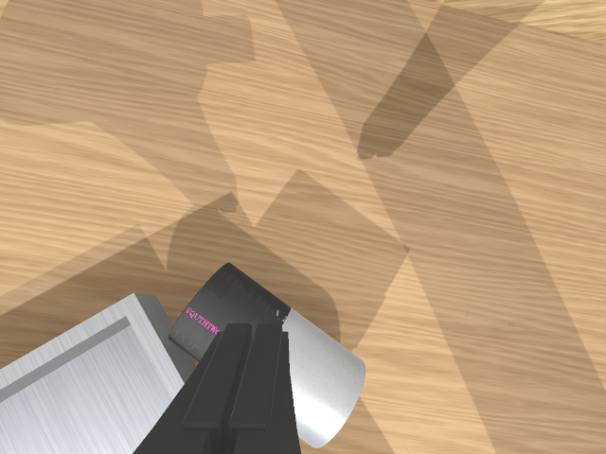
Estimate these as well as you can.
- Q: Based on the wrist camera image, which vertical direction must the end effector shift to point directly at the battery?
= down
- wrist camera vertical offset from the gripper axis to the spot at pixel column 460, row 344
Use inches. Digits only. Use signs: + is up.
= -1.3
- Say how far the tool tip is from the spot at pixel column 421, row 369. Use inches. Digits only.
= 3.5
- Give the distance from the end effector fingertips to the spot at pixel column 580, row 86. Use inches. Digits only.
= 9.0
- teleop check: sideways distance from claw to the battery? Use inches. Digits only. Use signs: + is left.
= -0.6
- How far is the spot at pixel column 460, row 344 displaced sideways from the gripper fingers? Use inches. Digits only. Use signs: + is left.
= -3.2
- Would a 0.94 inches advance of the TCP along its approach vector fall short of the spot at pixel column 460, row 344? Reply YES or NO.
= YES
